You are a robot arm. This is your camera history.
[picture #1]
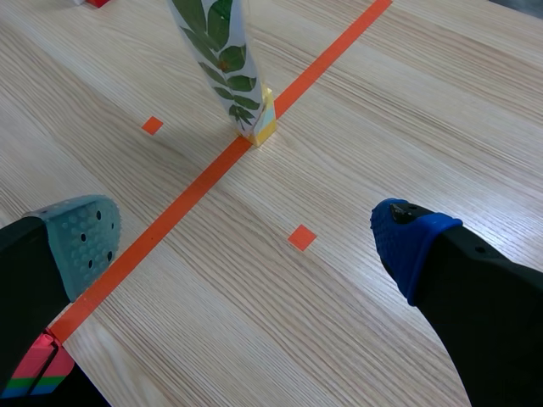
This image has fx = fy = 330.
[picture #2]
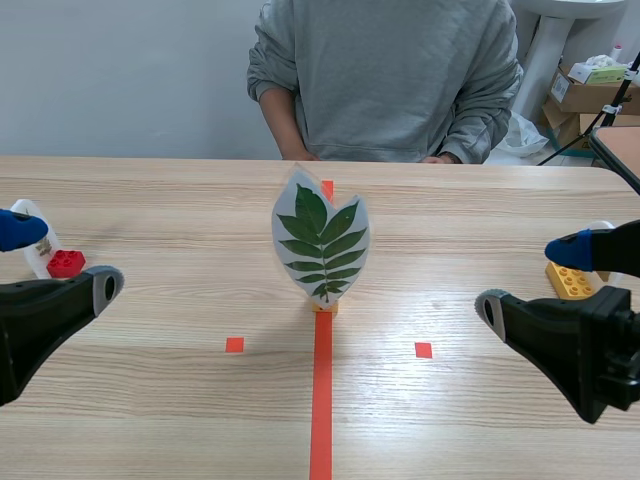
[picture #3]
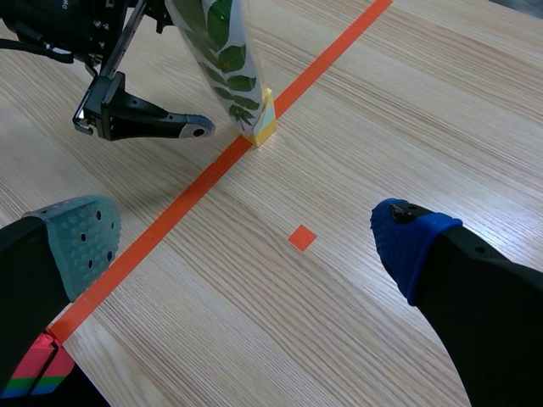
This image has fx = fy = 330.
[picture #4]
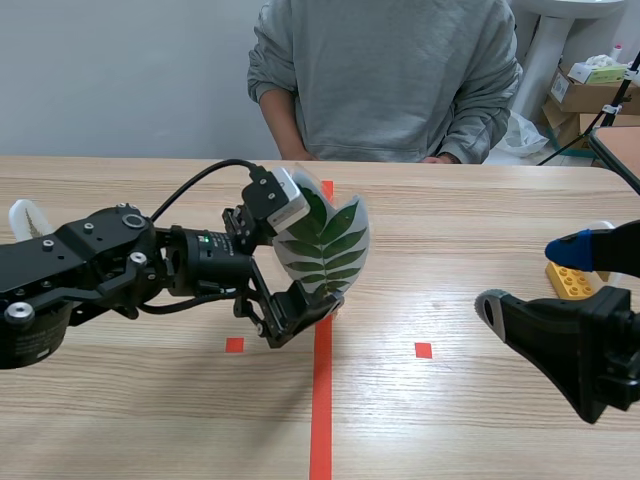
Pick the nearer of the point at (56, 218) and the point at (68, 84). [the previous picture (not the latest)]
point at (56, 218)
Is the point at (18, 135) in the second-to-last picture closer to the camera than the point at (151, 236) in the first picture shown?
no
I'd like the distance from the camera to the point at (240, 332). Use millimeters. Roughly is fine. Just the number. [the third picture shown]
287
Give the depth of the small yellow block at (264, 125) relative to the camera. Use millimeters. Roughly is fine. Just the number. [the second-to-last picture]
340
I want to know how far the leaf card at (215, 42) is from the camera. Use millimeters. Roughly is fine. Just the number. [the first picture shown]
232
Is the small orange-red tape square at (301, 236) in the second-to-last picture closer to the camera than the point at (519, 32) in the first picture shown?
yes
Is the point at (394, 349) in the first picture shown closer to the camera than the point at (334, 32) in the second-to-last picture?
yes
